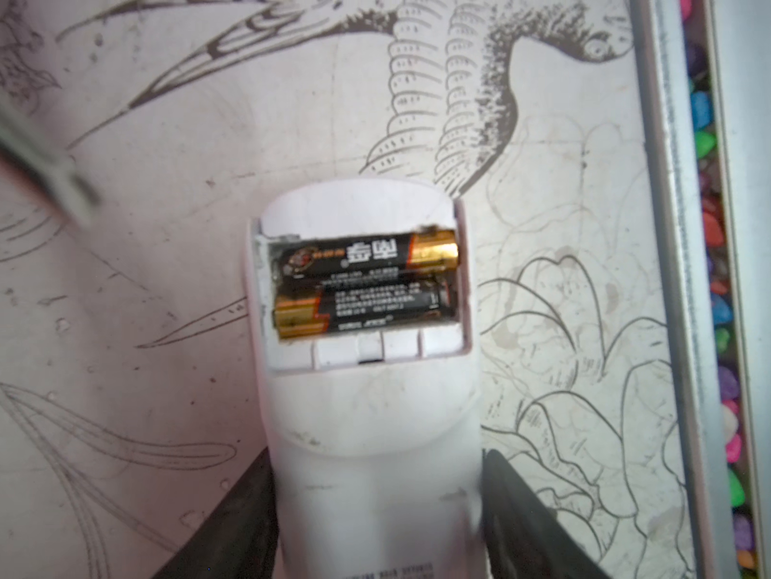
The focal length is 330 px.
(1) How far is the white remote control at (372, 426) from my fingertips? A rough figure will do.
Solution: approx. 3 cm
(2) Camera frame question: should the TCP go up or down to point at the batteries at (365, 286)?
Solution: up
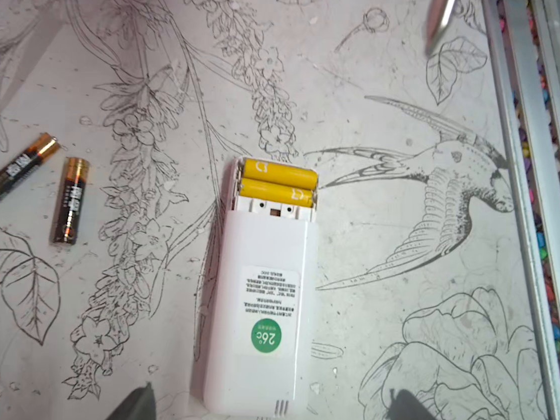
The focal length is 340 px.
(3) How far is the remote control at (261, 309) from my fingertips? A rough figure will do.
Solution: approx. 8 cm
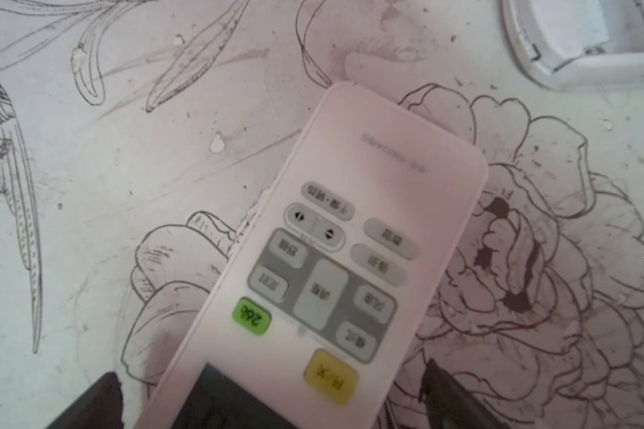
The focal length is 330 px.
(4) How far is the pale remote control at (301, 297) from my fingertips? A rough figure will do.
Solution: approx. 3 cm
